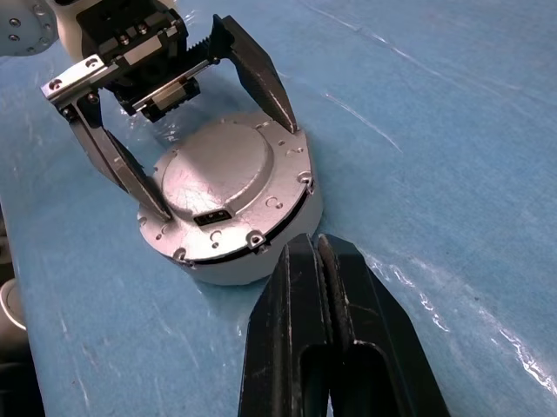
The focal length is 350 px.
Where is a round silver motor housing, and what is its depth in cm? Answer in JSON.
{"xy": [238, 186], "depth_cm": 15.3}
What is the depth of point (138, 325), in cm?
18.4
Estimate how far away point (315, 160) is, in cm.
20.1
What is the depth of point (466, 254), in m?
0.152
